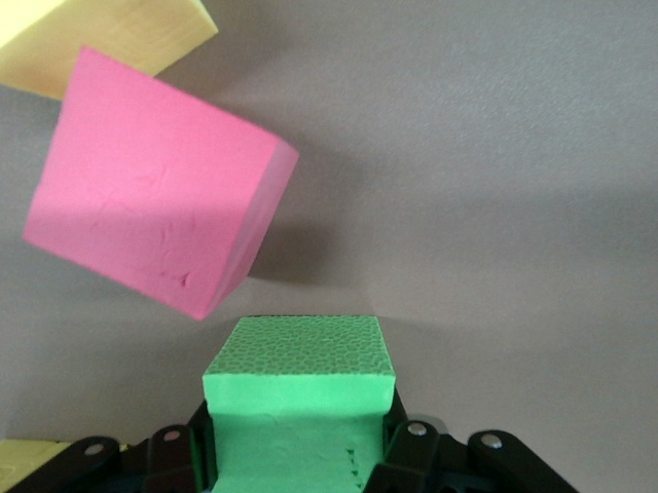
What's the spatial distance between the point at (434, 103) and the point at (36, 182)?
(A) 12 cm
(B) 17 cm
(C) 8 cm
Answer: B
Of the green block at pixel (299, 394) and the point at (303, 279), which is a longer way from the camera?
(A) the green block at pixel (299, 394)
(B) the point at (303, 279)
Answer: B
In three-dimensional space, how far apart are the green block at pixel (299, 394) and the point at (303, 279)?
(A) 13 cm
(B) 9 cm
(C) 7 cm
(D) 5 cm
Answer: C
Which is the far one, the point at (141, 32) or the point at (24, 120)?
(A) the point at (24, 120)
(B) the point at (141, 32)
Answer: A
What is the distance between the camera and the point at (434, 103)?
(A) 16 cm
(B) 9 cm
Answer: A
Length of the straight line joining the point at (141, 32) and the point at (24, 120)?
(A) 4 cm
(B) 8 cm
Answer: B
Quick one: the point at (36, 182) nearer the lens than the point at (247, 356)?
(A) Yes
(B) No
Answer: B
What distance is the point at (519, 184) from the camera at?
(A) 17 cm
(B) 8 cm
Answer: A
